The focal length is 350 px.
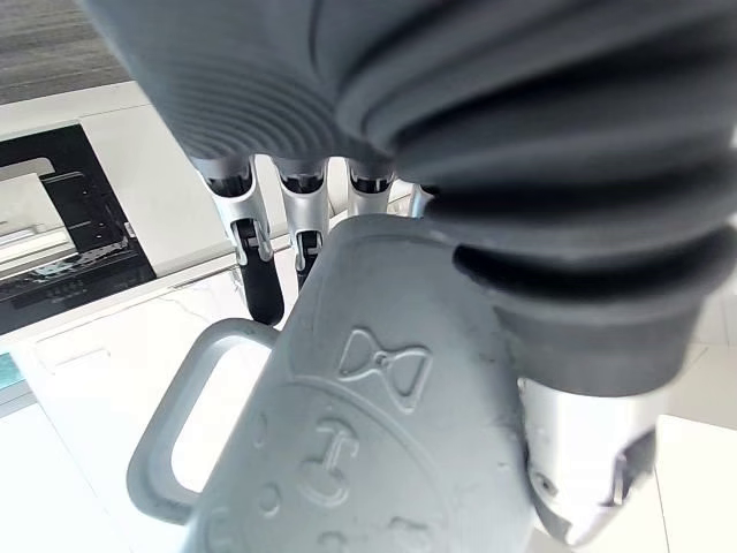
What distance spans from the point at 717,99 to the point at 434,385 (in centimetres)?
6.2

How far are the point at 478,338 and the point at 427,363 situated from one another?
1.2 cm

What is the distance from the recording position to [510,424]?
7.3cm

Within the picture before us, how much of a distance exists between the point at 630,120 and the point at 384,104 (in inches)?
1.39

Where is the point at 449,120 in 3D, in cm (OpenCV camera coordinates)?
(1.1, -2.5, 5.4)

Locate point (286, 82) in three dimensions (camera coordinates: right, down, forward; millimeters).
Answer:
(-16, -36, 62)

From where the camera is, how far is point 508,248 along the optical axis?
0.055 meters

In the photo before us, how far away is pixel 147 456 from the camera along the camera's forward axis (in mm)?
102

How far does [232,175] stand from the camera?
111 millimetres

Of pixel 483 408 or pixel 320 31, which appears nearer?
pixel 320 31

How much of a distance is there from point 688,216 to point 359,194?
0.121 metres

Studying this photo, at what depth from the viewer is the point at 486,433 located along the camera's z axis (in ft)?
0.235

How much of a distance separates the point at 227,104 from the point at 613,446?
0.324ft

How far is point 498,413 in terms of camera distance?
0.239 ft

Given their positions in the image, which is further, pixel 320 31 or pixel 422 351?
pixel 422 351

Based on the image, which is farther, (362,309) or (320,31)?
(362,309)

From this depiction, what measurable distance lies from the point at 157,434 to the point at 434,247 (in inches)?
3.92

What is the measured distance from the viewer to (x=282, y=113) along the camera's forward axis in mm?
70

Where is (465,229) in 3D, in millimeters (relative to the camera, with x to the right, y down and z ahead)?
(15, -9, 60)

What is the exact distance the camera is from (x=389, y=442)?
72 mm

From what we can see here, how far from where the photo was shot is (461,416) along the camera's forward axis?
7.1 centimetres
